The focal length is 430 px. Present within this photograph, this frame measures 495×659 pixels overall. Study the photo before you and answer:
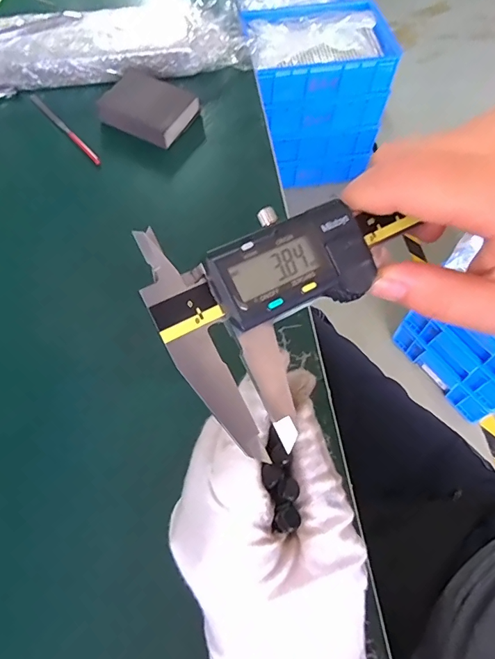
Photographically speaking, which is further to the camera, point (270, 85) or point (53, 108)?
point (270, 85)

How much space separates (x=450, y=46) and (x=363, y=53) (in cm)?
86.2

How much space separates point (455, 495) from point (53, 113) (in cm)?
58.4

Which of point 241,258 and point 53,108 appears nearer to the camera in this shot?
point 241,258

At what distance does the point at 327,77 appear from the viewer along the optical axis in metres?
1.092

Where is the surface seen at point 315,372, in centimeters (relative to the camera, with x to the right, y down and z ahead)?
(5.5, 3.5, 35.9)

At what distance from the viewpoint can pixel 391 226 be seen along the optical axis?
17.0cm

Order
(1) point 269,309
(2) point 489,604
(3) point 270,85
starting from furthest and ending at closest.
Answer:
(3) point 270,85, (2) point 489,604, (1) point 269,309

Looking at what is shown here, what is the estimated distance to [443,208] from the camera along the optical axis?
0.152 m

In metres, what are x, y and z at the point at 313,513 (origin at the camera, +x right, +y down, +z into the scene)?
(0.024, 0.067, 0.158)

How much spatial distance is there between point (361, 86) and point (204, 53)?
78.0cm

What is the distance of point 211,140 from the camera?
0.484 metres

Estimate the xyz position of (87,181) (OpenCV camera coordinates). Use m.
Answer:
(-0.181, -0.167, 0.478)

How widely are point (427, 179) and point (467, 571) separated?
31.0 cm

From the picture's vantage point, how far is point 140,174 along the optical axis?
474 mm

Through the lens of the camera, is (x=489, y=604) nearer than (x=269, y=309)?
No

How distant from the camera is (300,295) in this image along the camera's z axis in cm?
14.8

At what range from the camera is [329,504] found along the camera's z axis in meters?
0.159

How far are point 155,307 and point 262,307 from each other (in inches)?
1.37

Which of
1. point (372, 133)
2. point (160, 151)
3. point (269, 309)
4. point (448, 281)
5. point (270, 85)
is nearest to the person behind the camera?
point (269, 309)

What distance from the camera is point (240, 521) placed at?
146 millimetres

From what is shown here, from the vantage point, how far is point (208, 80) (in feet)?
1.726
